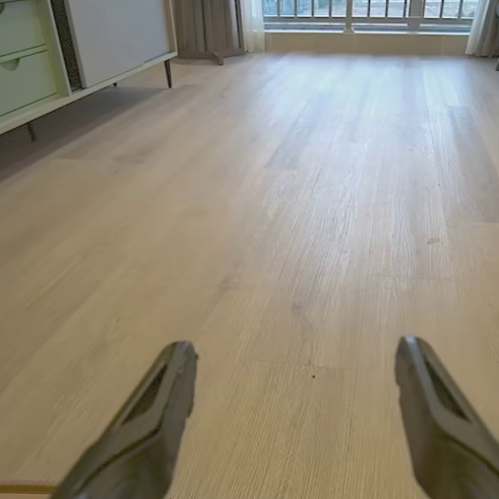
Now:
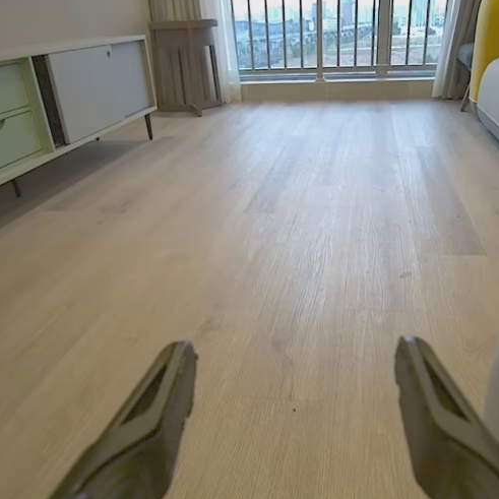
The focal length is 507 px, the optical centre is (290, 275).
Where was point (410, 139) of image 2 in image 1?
[441, 98]
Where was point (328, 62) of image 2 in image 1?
[358, 13]
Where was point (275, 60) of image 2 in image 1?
[302, 8]
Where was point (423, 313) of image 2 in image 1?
[450, 282]
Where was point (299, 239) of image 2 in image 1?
[321, 198]
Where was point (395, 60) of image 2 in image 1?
[429, 14]
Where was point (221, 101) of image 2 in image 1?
[243, 49]
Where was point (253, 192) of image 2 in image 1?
[275, 147]
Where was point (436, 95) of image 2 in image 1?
[470, 52]
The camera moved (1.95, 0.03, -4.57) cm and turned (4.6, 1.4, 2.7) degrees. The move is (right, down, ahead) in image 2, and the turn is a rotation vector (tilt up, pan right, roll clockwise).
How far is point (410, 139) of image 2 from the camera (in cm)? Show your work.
In image 1: (441, 98)
Lens distortion: small
With the camera's turn undone = (441, 98) rotated by (-4.6, -1.4, -2.7) degrees = (417, 137)
Parallax in x = 417 - 410 = 7 px, too small to triangulate
Depth ~ 256.1 cm
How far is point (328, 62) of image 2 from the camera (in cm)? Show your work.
In image 1: (358, 13)
Lens distortion: small
With the camera's turn undone = (358, 13) rotated by (-4.6, -1.4, -2.7) degrees = (332, 61)
Parallax in x = 332 - 328 = 4 px, too small to triangulate
Depth ~ 408.8 cm
